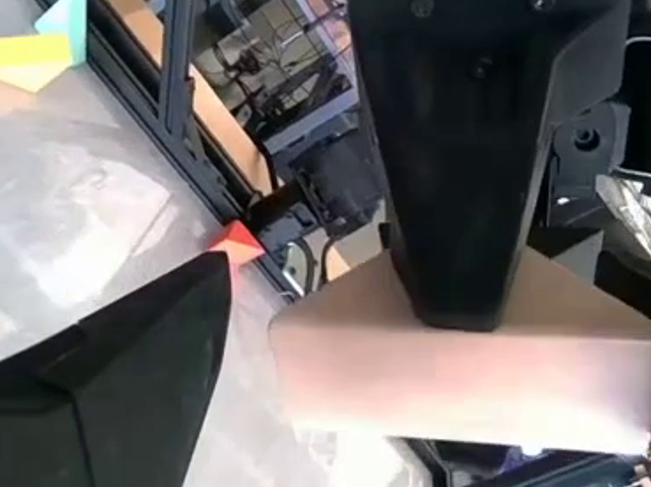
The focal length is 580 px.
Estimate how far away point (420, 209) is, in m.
0.093
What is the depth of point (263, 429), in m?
0.457
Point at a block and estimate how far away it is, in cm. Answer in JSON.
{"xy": [23, 60], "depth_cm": 40.4}
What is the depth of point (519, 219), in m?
0.089
